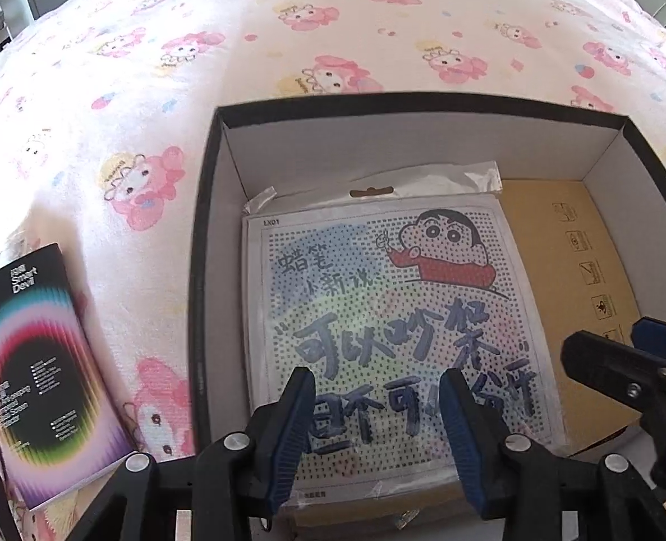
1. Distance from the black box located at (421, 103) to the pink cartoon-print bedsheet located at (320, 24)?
29.7 cm
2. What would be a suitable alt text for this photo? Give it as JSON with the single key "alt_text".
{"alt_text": "Dark gripper fingers reach over an open box holding a plastic-wrapped cartoon sheet with Chinese lettering, on a pink cartoon-print cloth beside a colourful package."}
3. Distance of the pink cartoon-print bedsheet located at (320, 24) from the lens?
36.2 cm
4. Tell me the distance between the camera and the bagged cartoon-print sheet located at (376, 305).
18.5 cm
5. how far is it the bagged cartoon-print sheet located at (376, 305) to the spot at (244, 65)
30.2 cm
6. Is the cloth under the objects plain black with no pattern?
No, it is a pale pink cloth printed with cartoon characters.
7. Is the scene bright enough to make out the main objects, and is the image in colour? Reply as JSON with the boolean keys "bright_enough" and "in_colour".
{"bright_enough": true, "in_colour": true}
